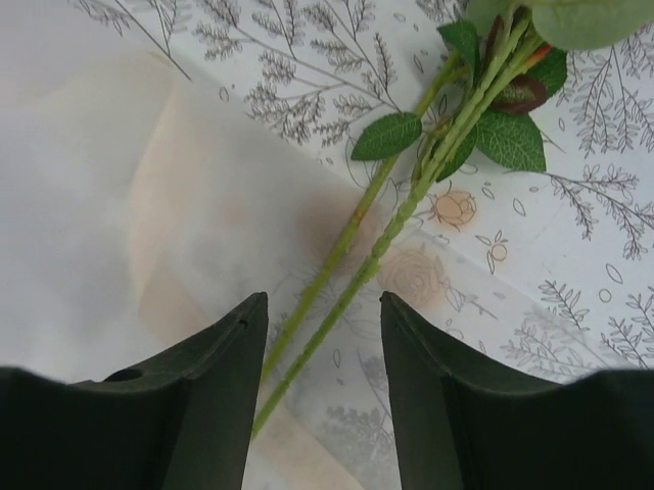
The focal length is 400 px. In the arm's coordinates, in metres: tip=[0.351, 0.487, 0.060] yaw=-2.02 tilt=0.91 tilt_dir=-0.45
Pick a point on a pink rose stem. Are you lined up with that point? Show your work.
Pink rose stem: at (498, 76)
Where the gripper would land if it went straight down: (324, 293)
Offset right in the image ~ 0.072 m
Offset up in the image ~ 0.090 m
Image right, in the arm's axes = (cos(yaw), sin(yaw)) = (cos(-2.02), sin(-2.02)) = (-0.434, -0.901)
Image up, in the arm's axes = (-sin(yaw), cos(yaw)) = (0.901, -0.434)
Move = offset right * image right + offset up * image up = 0.072 * (-0.434, -0.901) + 0.090 * (0.901, -0.434) = (0.050, -0.104) m
Goal = tip + move = (0.351, 0.487) + (0.050, -0.104) = (0.401, 0.383) m
Length of the move = sqrt(0.050**2 + (-0.104)**2) = 0.115 m
Lined up (within 0.02 m)? 0.115 >= 0.02, so no
